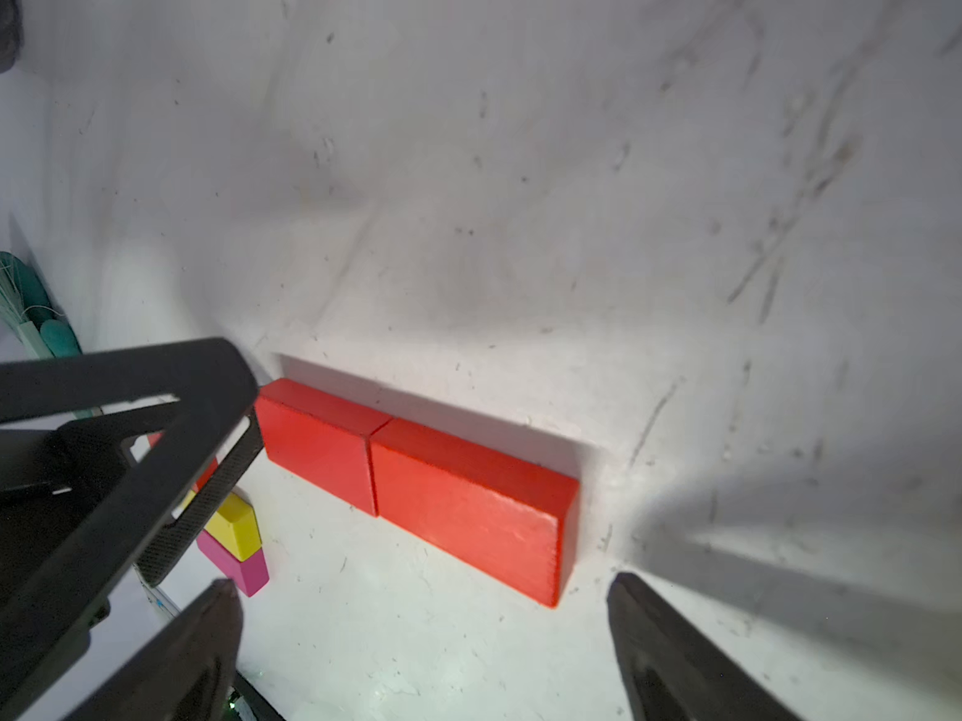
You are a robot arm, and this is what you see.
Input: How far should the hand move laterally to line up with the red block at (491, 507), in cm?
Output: Right by 1.7 cm.
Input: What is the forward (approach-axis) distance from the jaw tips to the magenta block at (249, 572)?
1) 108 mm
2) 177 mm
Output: 1
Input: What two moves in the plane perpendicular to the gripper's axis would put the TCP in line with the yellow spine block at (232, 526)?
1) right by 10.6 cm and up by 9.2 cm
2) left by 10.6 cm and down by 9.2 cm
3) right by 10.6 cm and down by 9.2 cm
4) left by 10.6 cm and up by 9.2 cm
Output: 2
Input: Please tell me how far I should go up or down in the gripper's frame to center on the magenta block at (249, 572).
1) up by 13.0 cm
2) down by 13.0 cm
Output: 2
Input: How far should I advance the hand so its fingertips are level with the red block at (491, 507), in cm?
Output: 1.5 cm.
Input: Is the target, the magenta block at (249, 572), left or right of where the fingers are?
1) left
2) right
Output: 1
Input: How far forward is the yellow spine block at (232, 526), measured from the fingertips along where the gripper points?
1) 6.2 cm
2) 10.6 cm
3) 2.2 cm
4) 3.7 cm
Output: 2
